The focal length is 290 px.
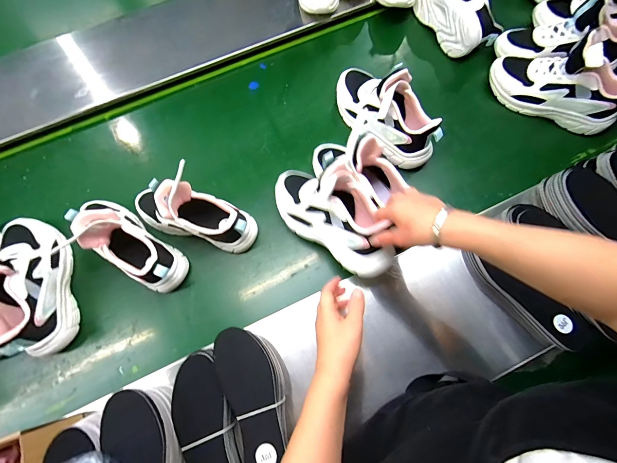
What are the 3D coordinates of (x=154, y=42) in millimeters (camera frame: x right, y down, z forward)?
(-359, -440, 680)

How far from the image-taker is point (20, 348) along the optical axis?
0.437 metres

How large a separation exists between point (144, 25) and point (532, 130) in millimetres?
920

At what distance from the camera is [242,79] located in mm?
683

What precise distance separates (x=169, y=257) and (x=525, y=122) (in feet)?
2.559

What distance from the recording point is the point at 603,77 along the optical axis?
54.7cm

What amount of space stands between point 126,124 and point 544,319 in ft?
2.853

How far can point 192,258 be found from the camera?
1.827 ft

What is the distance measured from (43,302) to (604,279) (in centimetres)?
73.3

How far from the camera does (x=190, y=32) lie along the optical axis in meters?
0.697

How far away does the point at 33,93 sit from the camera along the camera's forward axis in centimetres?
64.8

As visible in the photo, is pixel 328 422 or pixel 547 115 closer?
pixel 328 422

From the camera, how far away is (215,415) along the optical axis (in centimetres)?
40.8

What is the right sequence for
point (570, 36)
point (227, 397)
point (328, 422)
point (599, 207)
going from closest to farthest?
point (328, 422), point (227, 397), point (599, 207), point (570, 36)

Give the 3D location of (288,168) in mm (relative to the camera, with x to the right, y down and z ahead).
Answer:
(-41, -131, 603)

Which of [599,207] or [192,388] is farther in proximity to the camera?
[599,207]

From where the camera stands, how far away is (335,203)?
0.435 metres

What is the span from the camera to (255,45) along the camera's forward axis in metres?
0.699

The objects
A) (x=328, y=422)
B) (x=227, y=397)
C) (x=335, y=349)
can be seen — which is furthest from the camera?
(x=227, y=397)

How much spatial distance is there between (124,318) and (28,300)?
137 millimetres

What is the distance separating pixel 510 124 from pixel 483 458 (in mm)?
686

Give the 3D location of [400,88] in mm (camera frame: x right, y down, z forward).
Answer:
(169, -263, 540)

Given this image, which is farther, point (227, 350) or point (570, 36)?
point (570, 36)
